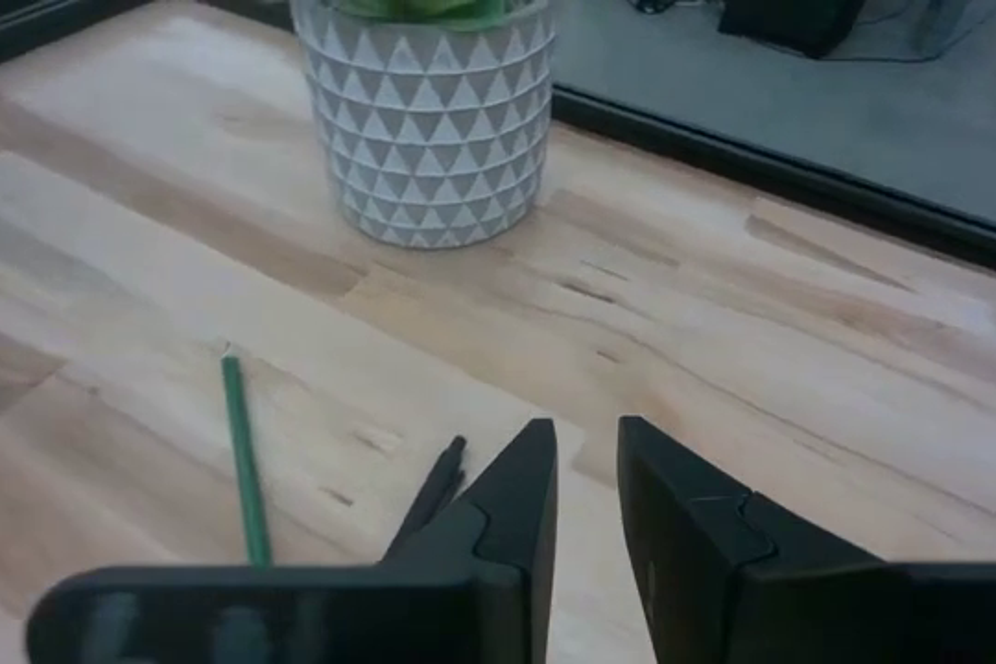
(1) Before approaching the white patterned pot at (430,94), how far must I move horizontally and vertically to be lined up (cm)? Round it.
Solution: Left 6 cm / up 6 cm
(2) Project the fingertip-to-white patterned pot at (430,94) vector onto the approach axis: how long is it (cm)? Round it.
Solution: About 20 cm
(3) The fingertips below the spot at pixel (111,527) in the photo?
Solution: No
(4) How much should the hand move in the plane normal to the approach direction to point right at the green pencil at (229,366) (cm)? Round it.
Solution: Left 16 cm / down 6 cm
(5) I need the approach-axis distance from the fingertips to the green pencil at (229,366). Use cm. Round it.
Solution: About 17 cm
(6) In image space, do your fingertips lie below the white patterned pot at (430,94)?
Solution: Yes
